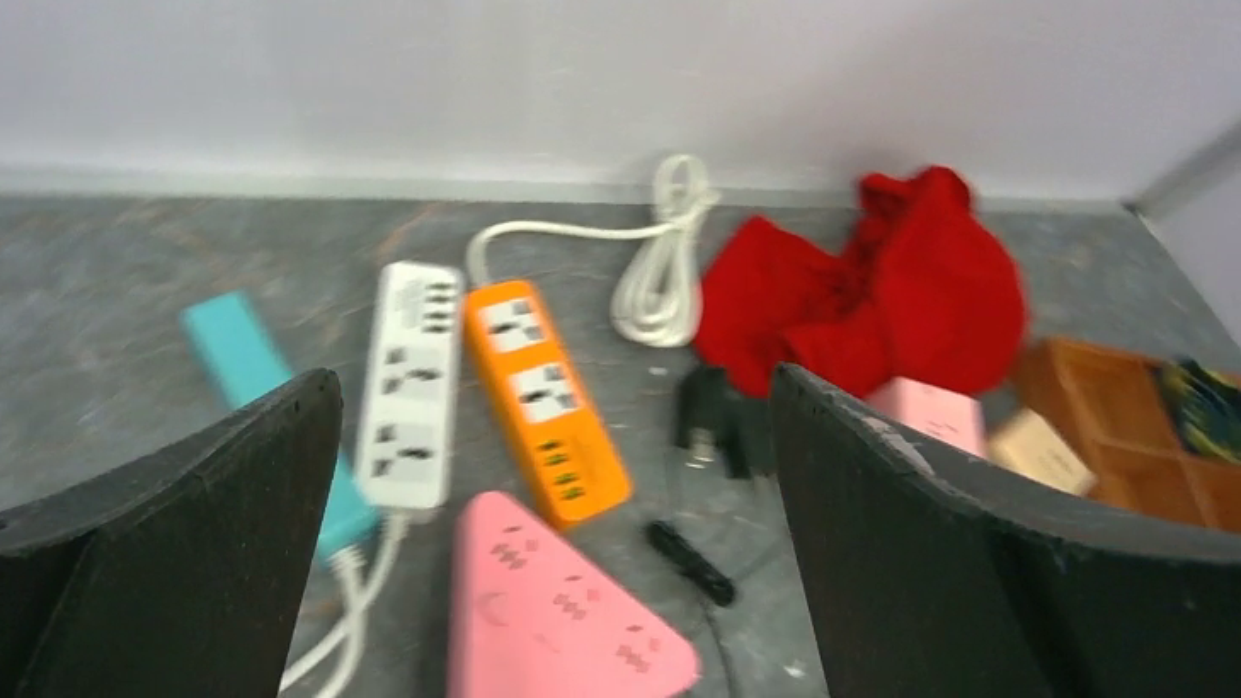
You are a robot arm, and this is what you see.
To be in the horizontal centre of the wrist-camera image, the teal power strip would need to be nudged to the right.
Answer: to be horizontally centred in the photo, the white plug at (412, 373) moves right.
